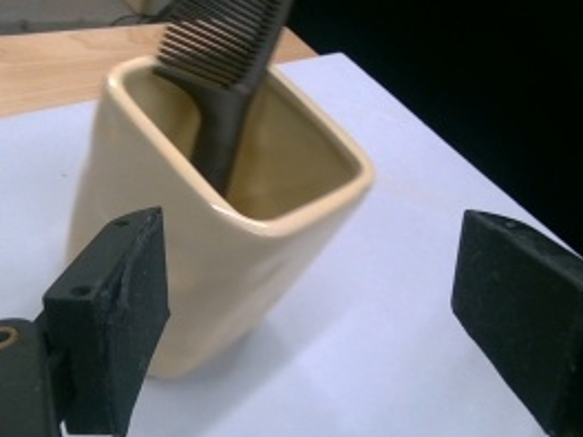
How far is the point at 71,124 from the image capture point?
0.941 feet

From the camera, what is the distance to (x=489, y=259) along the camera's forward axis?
97mm

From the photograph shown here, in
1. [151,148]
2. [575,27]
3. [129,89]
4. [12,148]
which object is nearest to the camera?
[151,148]

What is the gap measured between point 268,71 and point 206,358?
0.125m

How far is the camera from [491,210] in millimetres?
458

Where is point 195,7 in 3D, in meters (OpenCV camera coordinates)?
(-0.036, -0.078, 0.177)

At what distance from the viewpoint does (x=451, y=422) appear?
27.0 cm

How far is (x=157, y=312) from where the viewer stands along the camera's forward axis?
3.84 inches

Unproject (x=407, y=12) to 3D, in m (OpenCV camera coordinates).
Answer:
(0.264, -0.474, 1.130)

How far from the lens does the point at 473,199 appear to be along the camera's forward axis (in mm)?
456

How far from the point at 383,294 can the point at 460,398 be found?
0.076 m

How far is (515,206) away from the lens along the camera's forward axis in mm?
489

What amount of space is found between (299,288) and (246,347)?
0.189 feet

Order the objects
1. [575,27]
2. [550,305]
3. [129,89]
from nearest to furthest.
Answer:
[550,305] < [129,89] < [575,27]

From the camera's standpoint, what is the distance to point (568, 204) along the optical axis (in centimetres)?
105.0

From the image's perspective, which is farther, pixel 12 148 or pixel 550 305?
pixel 12 148

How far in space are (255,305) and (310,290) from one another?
10.7cm

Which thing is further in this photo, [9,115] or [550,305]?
[9,115]

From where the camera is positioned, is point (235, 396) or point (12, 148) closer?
point (235, 396)

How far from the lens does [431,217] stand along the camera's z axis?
403 millimetres

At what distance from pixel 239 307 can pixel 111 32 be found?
0.337m

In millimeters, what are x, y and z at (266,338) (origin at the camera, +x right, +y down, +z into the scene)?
(-14, 63, 250)

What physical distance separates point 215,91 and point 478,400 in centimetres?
23.8
